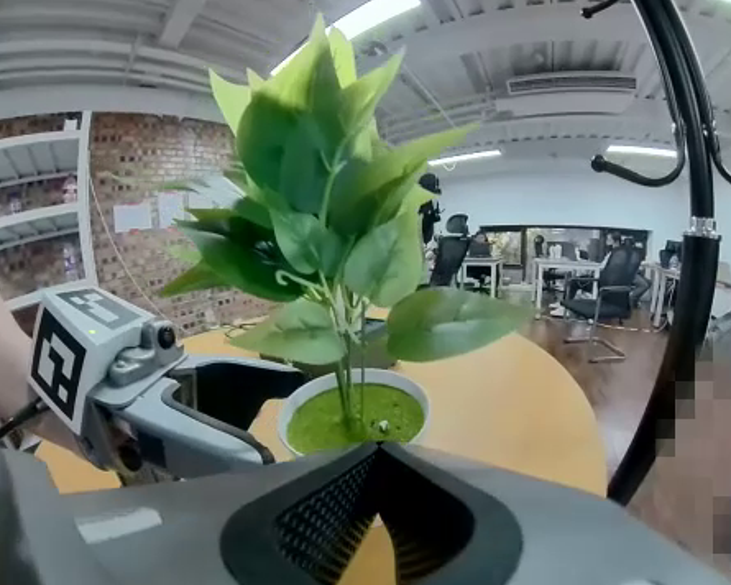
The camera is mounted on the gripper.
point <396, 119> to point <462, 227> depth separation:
1.40 metres
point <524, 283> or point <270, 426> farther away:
Point <524, 283>
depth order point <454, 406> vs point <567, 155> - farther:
Point <567, 155>
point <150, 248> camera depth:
1.77 metres
